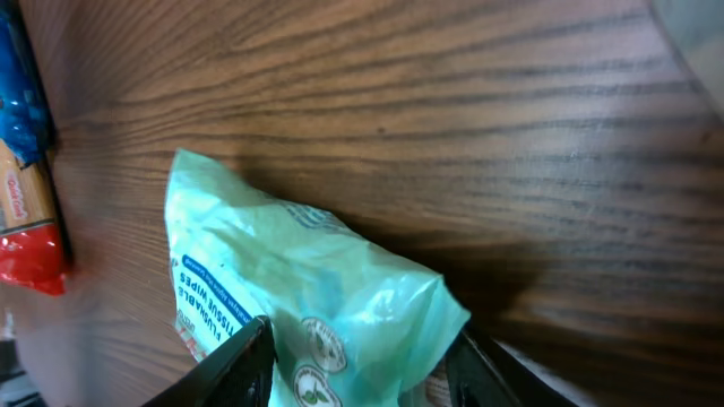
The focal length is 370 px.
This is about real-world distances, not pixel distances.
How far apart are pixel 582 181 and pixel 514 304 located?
36 mm

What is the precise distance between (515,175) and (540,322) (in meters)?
0.038

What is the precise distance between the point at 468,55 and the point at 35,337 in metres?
0.777

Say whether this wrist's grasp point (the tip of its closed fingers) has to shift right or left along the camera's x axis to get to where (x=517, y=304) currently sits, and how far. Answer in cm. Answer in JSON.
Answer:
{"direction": "right", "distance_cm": 4.1}

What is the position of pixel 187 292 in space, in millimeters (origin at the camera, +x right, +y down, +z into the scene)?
(-61, 32, 131)

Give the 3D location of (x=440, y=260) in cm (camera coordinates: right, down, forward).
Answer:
(2.4, 1.7, 10.7)

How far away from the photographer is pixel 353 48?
0.382ft

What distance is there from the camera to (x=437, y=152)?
0.103m

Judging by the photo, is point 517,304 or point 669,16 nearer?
point 669,16

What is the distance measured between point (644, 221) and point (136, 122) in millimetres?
255

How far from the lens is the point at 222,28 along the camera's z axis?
0.158 metres

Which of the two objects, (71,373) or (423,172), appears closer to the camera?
(423,172)

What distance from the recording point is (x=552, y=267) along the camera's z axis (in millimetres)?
88

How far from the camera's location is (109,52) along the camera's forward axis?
0.789 ft

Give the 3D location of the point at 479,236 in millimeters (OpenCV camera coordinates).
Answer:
(32, 9, 99)

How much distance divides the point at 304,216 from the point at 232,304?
3.5 centimetres

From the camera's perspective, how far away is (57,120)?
340 millimetres

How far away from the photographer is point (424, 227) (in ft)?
0.357

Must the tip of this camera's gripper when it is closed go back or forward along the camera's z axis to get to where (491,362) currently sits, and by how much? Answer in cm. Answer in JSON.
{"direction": "back", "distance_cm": 2.7}

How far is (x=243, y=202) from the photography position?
122 mm

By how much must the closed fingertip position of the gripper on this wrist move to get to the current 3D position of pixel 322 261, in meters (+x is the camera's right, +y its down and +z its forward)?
(-0.010, -0.018, 0.006)

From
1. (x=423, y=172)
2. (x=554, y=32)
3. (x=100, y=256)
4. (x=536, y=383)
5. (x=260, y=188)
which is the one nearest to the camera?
(x=536, y=383)

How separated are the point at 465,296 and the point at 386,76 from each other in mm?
69

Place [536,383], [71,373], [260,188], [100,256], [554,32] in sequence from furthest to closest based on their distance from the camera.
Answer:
[71,373] > [100,256] > [260,188] > [554,32] > [536,383]

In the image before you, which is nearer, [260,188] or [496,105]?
[496,105]

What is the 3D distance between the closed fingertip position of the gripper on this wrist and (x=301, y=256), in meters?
0.027

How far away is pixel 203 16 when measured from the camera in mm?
166
